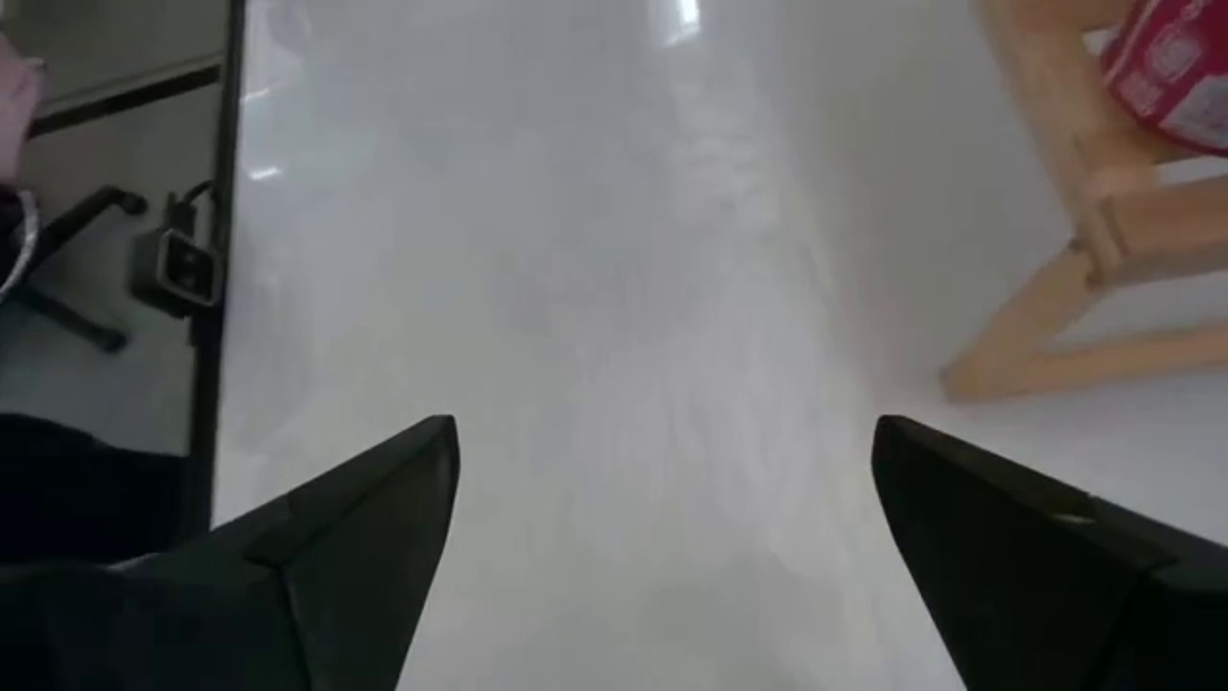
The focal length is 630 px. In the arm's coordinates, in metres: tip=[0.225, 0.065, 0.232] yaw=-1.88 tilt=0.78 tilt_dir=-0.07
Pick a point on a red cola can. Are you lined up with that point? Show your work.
Red cola can: at (1165, 54)
Going straight down, the gripper lands at: (740, 554)
Gap right in the image ≈ 0.128 m
Gap up in the image ≈ 0.109 m
Image right, in the arm's axes = (cos(yaw), sin(yaw)) = (cos(-1.88), sin(-1.88)) = (-0.304, -0.953)
Image up, in the arm's axes = (-sin(yaw), cos(yaw)) = (0.953, -0.304)
Move = gap right × image right + gap up × image up = 0.128 × (-0.304, -0.953) + 0.109 × (0.953, -0.304) = (0.065, -0.155) m
Target = tip + move = (0.225, 0.065) + (0.065, -0.155) = (0.290, -0.090) m
Length of the move = √(0.065² + (-0.155)²) = 0.168 m
Lined up (within 0.02 m)? 0.168 ≥ 0.02, so no
